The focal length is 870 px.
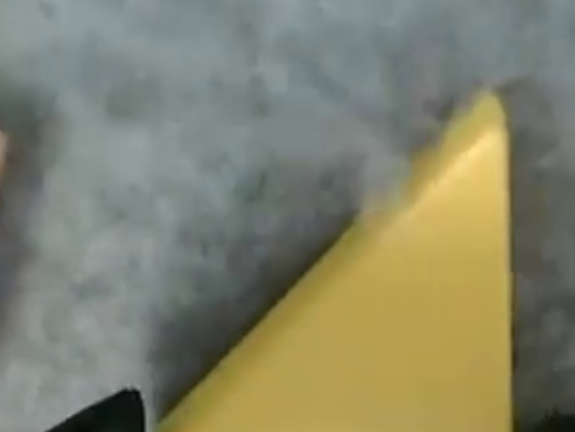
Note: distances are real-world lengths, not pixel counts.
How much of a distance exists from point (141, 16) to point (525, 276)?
5.0 centimetres

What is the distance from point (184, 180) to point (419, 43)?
0.094 feet

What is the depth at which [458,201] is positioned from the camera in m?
0.091

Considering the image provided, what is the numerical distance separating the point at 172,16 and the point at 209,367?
0.047m

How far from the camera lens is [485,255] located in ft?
0.307

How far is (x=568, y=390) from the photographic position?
0.109m

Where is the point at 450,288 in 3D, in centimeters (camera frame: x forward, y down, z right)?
(9.5, 0.8, 1.7)

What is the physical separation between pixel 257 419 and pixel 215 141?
0.035m

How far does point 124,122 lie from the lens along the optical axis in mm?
94

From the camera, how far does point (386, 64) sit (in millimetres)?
89

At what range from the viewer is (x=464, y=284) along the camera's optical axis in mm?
95

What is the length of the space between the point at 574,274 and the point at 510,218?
0.010m

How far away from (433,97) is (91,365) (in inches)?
2.25

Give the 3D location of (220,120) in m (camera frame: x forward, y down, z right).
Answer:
(0.093, -0.010, -0.007)

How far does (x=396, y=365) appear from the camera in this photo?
10.1cm

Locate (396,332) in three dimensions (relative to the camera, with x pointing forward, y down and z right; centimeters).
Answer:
(9.8, 1.3, 1.2)

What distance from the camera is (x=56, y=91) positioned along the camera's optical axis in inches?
3.63

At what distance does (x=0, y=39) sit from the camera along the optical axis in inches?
3.51
